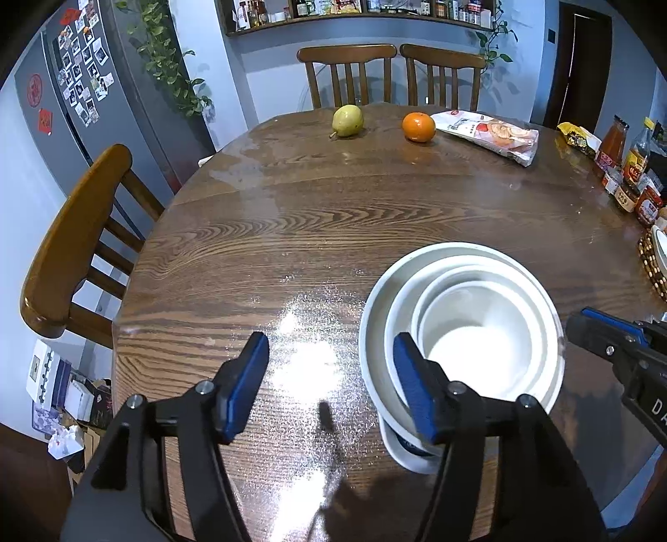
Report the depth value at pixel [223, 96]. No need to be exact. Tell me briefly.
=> Approximately 971 mm.
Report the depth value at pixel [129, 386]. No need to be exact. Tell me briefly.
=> Approximately 190 mm.
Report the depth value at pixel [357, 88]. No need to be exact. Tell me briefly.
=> Approximately 998 mm.
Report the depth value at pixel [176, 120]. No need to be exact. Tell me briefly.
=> Approximately 878 mm.
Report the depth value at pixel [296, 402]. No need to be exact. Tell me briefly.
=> Approximately 182 mm.
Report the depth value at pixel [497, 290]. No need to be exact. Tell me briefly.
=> Approximately 139 mm.
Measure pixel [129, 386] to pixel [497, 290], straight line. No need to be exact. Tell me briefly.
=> Straight line: 350 mm.
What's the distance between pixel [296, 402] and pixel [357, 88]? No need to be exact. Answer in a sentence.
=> It's about 1290 mm.
